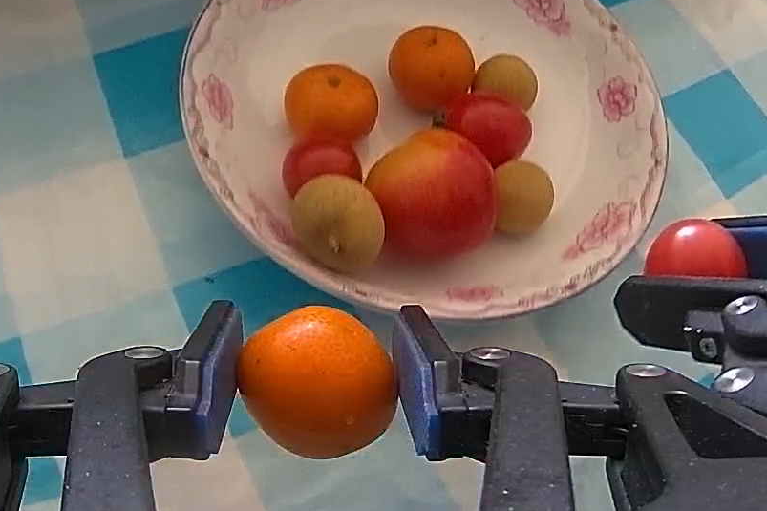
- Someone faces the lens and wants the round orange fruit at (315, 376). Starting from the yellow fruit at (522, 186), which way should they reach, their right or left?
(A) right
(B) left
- (A) right
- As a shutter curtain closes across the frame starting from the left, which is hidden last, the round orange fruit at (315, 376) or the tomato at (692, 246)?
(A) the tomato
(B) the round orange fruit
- (A) the tomato
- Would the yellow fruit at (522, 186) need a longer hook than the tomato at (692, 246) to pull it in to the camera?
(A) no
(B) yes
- (B) yes
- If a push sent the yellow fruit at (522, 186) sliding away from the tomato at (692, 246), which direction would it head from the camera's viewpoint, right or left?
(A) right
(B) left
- (B) left
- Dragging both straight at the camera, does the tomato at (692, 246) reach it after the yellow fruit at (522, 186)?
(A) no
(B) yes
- (A) no
